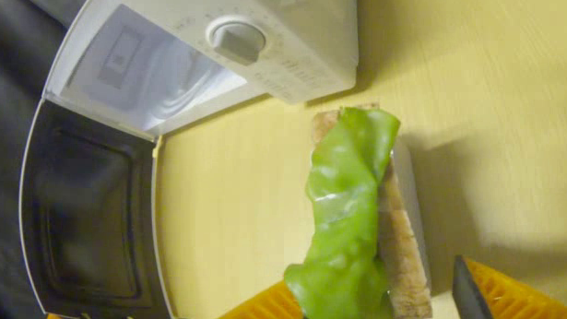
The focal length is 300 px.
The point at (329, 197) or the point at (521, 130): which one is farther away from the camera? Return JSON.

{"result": "point at (521, 130)"}

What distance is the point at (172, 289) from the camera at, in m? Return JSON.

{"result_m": 0.416}

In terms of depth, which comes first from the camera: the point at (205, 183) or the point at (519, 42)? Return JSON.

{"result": "point at (519, 42)"}

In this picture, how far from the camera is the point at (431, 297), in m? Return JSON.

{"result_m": 0.178}

